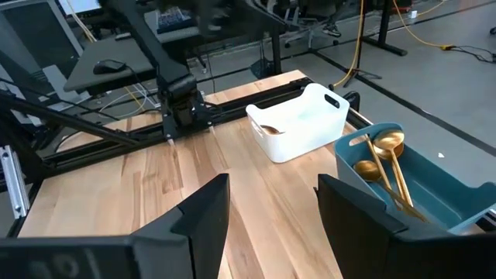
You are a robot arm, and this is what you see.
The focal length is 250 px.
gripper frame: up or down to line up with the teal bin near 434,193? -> down
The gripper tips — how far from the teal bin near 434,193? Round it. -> 16 inches
